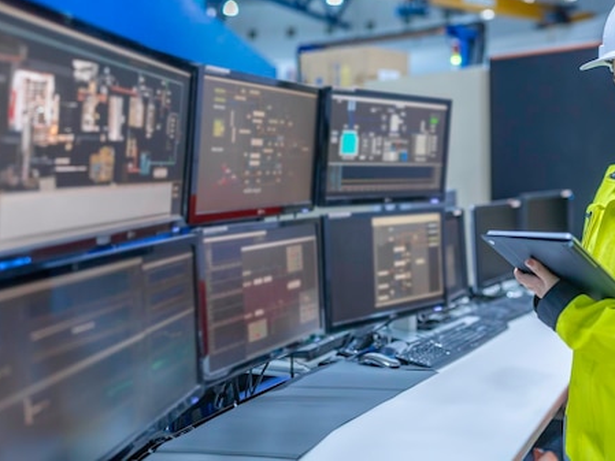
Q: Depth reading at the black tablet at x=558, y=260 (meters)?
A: About 1.71 m.
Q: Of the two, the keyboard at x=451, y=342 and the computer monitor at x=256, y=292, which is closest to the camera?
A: The computer monitor, I think.
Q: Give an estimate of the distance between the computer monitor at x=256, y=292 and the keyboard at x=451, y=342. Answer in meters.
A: Straight line: 0.61 m.
